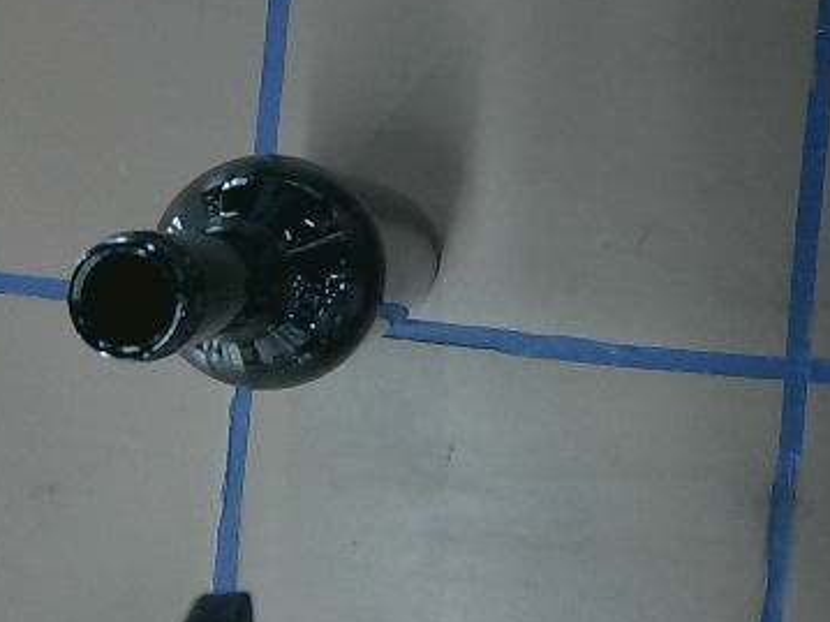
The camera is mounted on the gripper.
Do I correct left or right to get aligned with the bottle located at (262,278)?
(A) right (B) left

B

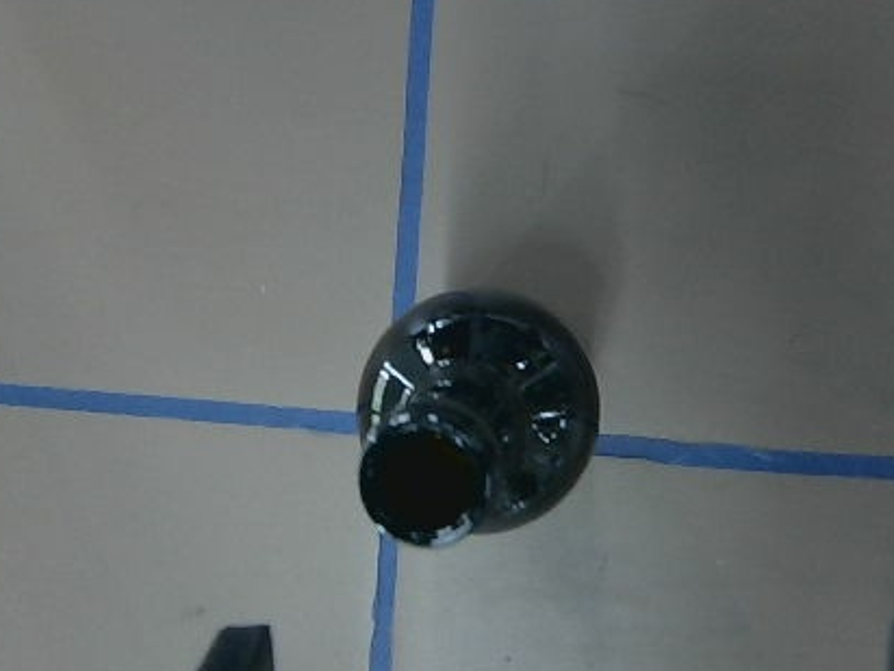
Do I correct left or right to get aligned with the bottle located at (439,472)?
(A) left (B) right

A

